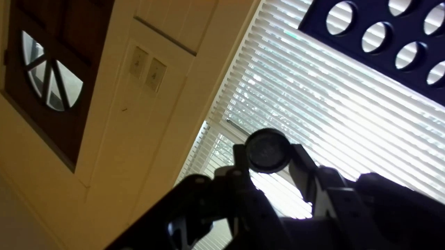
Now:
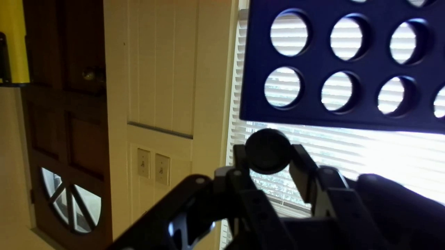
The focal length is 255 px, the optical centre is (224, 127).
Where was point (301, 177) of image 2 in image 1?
on the gripper
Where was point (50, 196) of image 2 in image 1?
[27, 63]
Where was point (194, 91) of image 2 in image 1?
[213, 10]
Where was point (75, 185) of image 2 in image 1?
[58, 61]
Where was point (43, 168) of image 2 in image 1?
[24, 32]
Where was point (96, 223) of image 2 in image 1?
[71, 105]
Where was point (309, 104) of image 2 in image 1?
[351, 39]
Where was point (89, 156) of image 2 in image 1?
[81, 37]
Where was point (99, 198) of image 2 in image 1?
[81, 82]
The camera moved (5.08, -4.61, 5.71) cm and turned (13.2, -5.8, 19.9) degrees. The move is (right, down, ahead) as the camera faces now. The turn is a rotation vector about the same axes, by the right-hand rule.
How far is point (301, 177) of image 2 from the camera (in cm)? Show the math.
Same point in image 1: it moves with the camera, so can't triangulate
Estimated depth ≈ 14.5 cm
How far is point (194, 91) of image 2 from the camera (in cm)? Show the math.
Same point in image 1: (213, 10)
Lens distortion: small
Corrected for the turn = (213, 10) rotated by (-13.2, 5.8, -19.9) degrees = (212, 80)
Parallax in x = 212 - 194 = 18 px
Pixels from centre = 212 - 224 = -12 px
Depth = (focal length * move right - pixels from centre * move ahead) / parallax = (255 * 5.08 - (-12) * 5.71) / 18 = (1295.4 - (-68.52)) / 18 = 1363.92 / 18 = 75.8 cm
